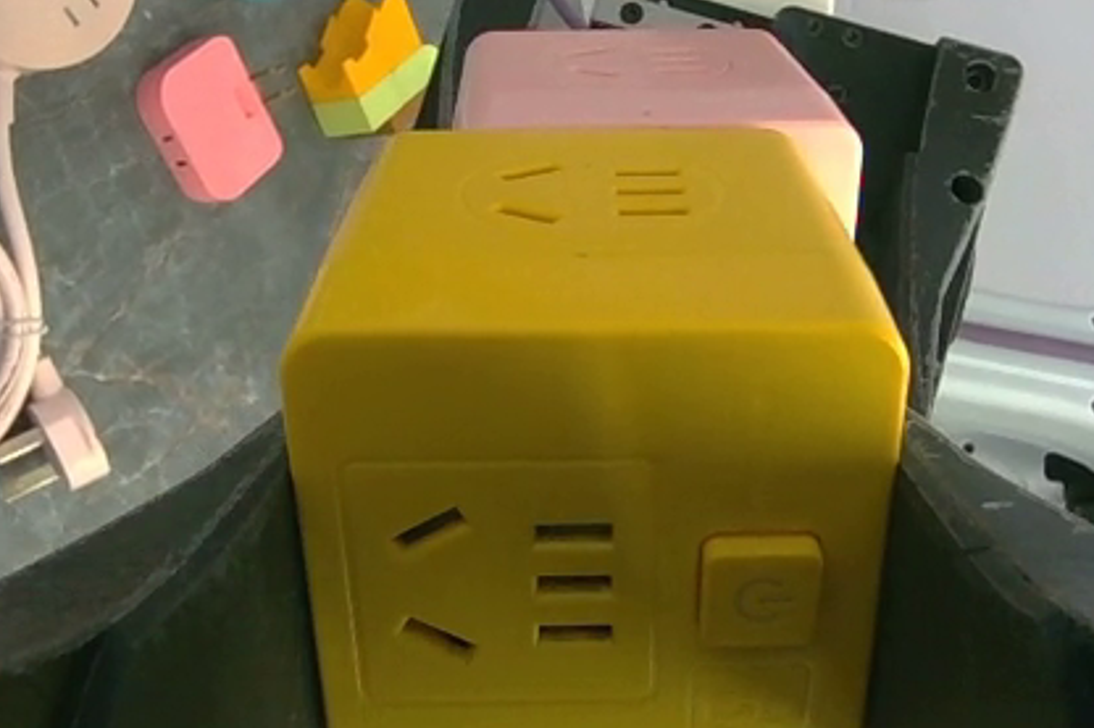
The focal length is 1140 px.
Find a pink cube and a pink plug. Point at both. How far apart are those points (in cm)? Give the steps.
Pink cube: at (548, 80), depth ≈ 17.4 cm
Pink plug: at (201, 106), depth ≈ 49.4 cm
Difference across the image ≈ 17.2 cm
Depth difference = 49.4 - 17.4 = 32.0 cm
Straight-line distance = √(difference across the image² + depth difference²) = √(17.2² + 32.0²) = 36.3 cm
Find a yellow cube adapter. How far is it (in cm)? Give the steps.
Pixel: (595, 358)
Opposite edges: (290, 459), (895, 459)
Size in the image = 895 - 290 = 605 px
True size ≈ 5.4 cm
Distance from the camera = focal length · true size / size in the image = 1140 · 5.4 / 605 = 10.2 cm
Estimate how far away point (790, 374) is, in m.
0.10
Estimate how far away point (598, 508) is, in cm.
10.3
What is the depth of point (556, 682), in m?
0.11
